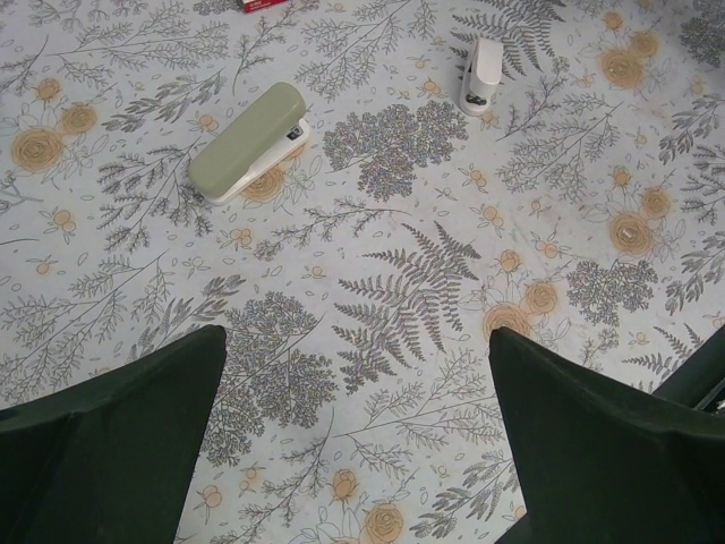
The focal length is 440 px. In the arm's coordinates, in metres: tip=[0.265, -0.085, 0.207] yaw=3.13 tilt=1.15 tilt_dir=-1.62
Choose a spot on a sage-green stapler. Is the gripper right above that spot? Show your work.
Sage-green stapler: at (250, 141)
Going straight down, the gripper lands at: (339, 372)
Offset right in the image ≈ -0.069 m
Offset up in the image ≈ 0.164 m
Image right, in the arm's axes = (cos(yaw), sin(yaw)) = (cos(3.13), sin(3.13)) = (-1.000, 0.012)
Image up, in the arm's axes = (-sin(yaw), cos(yaw)) = (-0.012, -1.000)
Move = offset right × image right + offset up × image up = -0.069 × (-1.000, 0.012) + 0.164 × (-0.012, -1.000) = (0.067, -0.165) m
New position = tip + move = (0.265, -0.085) + (0.067, -0.165) = (0.332, -0.250) m
Length of the move = √(0.067² + (-0.165)²) = 0.178 m
Lined up (within 0.02 m)? 0.178 ≥ 0.02, so no
